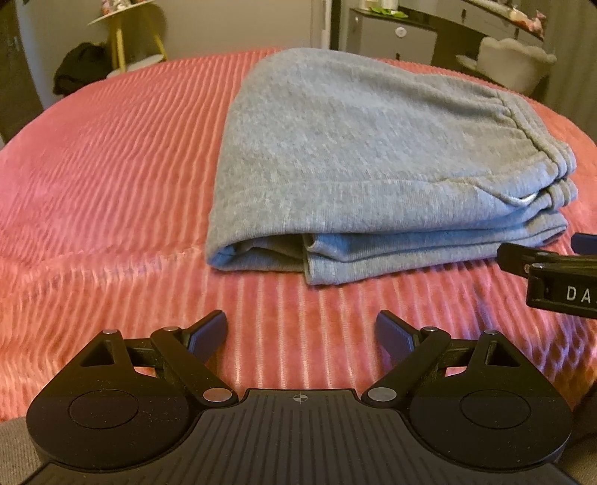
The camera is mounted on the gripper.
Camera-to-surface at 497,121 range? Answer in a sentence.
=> The distance between the lens and the surface at 497,121 is 22.1 cm.
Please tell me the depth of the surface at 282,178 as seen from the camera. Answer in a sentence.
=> Along the camera's viewing axis, the surface at 282,178 is 17.2 cm out.
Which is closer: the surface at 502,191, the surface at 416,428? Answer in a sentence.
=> Comparing the surface at 502,191 with the surface at 416,428, the nearer to the camera is the surface at 416,428.
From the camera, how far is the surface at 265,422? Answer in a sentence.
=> The range from the camera to the surface at 265,422 is 5.3 cm.
